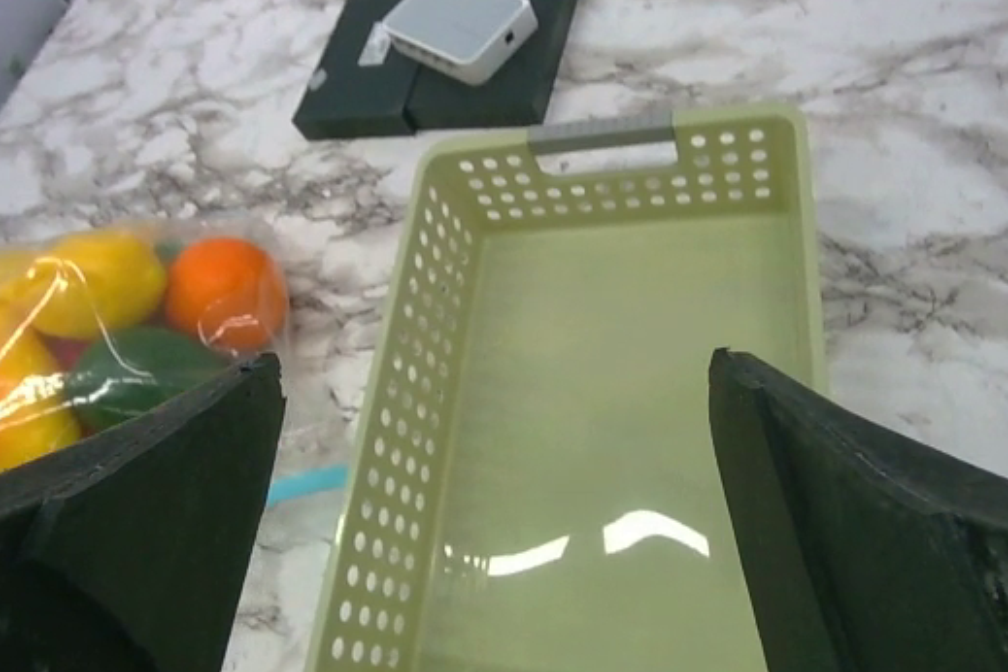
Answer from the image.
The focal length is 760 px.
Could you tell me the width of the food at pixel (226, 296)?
7.5 cm
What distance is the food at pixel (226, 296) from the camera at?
46.1 cm
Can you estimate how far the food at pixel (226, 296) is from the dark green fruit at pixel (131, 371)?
6.9 cm
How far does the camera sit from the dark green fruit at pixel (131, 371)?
41.9 cm
